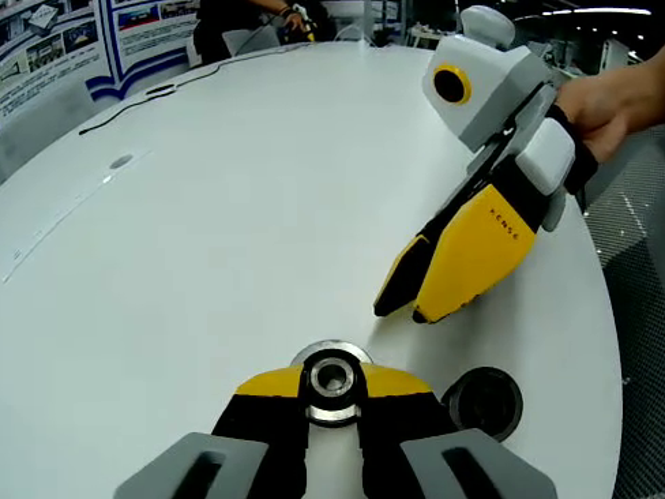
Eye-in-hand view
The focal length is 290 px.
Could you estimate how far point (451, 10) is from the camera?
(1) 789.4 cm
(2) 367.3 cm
2
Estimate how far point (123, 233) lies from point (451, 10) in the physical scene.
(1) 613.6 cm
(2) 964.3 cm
1
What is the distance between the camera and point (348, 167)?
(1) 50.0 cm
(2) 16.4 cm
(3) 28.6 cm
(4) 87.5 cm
3
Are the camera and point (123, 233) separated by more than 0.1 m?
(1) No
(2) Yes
2
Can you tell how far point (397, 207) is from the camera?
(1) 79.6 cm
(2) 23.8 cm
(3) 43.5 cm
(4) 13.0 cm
2
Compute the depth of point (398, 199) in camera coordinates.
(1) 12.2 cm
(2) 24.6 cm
2
